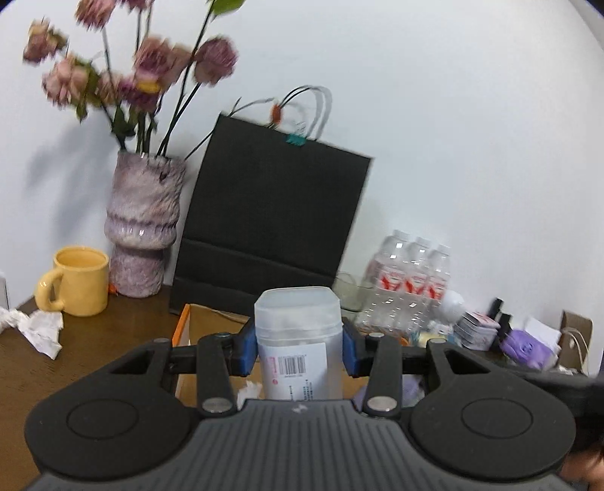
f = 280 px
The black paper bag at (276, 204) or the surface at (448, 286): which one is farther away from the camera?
surface at (448, 286)
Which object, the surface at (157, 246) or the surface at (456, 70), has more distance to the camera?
surface at (456, 70)
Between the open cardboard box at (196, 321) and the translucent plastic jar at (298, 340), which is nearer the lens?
translucent plastic jar
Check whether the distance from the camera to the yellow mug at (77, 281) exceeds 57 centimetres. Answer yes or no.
No.
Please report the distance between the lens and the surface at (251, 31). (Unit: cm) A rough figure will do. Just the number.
43
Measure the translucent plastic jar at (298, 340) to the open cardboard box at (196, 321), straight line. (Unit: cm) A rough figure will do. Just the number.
27
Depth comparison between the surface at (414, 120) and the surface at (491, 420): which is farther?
surface at (414, 120)
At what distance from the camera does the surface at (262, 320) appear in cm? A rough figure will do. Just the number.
12
